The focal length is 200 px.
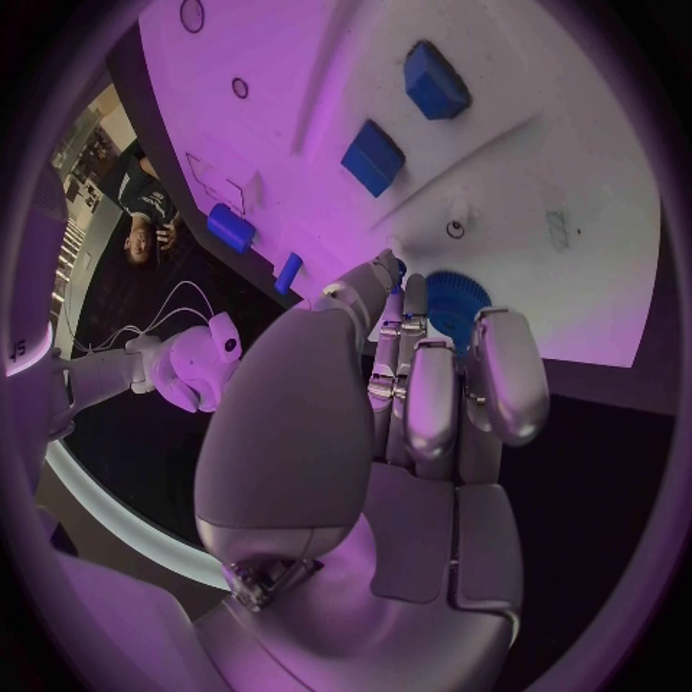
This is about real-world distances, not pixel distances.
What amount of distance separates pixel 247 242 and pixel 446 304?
23.2cm

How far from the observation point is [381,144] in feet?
0.220

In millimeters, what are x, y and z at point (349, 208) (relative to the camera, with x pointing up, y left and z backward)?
(81, -1, -127)

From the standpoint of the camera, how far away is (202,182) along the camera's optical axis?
13.5 cm

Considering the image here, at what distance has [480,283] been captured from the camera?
11.9 centimetres

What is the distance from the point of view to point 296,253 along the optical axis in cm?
22.0

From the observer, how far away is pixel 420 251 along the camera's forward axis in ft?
0.428

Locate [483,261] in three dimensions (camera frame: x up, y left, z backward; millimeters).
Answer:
(45, -87, -103)

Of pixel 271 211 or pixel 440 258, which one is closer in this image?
pixel 440 258

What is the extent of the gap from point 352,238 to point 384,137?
0.087 metres

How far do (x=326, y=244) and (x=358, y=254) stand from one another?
0.113 ft

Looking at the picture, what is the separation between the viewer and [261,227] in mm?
208

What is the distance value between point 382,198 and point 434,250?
46 millimetres

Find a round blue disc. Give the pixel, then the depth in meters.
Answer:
(456, 299), 0.131 meters

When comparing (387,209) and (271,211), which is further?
(271,211)

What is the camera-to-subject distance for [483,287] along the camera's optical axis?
12.1 cm

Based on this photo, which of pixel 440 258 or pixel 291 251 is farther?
pixel 291 251

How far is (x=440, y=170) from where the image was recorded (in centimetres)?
7.2
